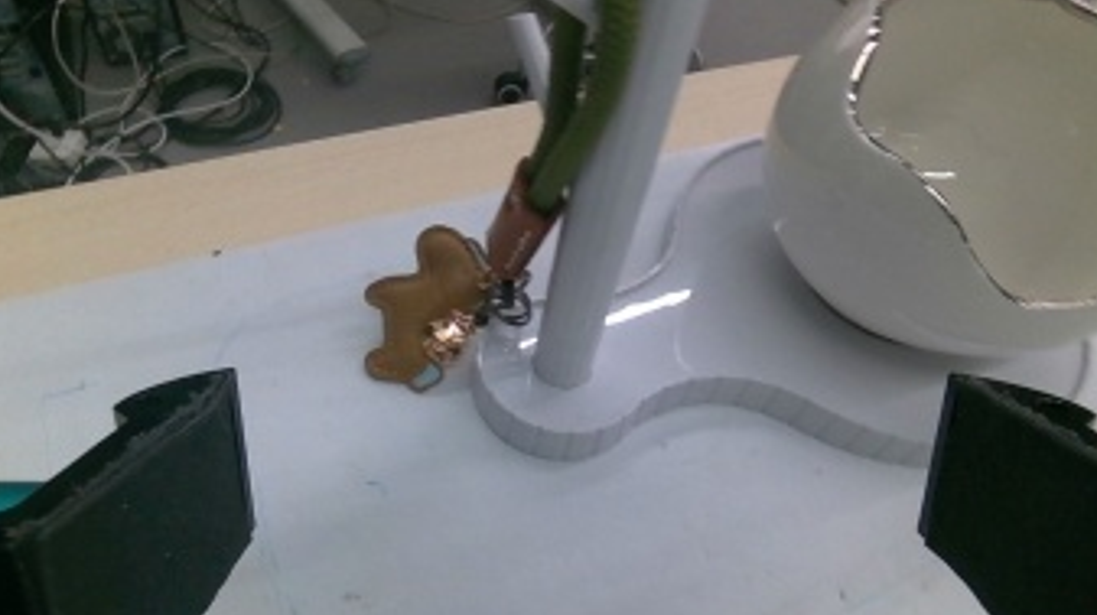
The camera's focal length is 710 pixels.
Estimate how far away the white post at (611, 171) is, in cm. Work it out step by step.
Physical size ≈ 1.5 cm
Edge pixels: (588, 164), (647, 183)
Apparent size = √((647 − 588)² + (183 − 164)²) = 62 px
Distance from the camera = focal length × physical size ÷ apparent size = 710 × 1.5 ÷ 62 = 17.2 cm
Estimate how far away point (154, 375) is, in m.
0.237
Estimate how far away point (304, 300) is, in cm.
26.3
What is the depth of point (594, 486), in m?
0.230
